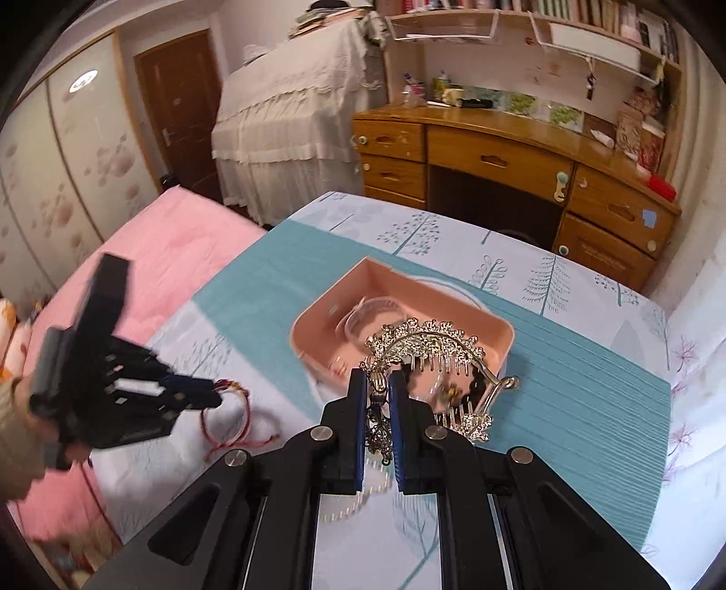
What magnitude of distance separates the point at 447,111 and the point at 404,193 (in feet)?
1.283

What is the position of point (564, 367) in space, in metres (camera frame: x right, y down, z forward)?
(0.196, 0.058, 0.237)

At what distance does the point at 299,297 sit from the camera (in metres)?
0.345

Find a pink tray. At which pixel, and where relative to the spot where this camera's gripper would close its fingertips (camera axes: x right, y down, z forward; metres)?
[318,313], offset (-0.058, -0.035, 0.143)

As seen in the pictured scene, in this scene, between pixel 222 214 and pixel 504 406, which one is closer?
pixel 504 406

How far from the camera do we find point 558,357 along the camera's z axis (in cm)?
24.6

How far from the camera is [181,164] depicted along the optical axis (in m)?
2.129

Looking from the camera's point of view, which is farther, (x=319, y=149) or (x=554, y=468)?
(x=319, y=149)

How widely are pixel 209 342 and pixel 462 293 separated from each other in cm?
32.4

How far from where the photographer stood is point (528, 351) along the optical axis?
0.257m

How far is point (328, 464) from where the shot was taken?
6.8 cm

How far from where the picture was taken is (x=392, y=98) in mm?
982

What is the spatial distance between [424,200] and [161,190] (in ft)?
8.052

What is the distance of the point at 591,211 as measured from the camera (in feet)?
1.874

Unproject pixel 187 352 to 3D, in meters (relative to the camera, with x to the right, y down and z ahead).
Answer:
(-0.249, 0.054, 0.306)

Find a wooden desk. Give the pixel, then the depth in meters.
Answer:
(499, 154), 0.674 meters

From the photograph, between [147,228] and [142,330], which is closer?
[142,330]

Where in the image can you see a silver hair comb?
(431, 345)

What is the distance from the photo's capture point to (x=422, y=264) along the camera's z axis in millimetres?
360

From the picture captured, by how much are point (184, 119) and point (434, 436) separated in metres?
3.402
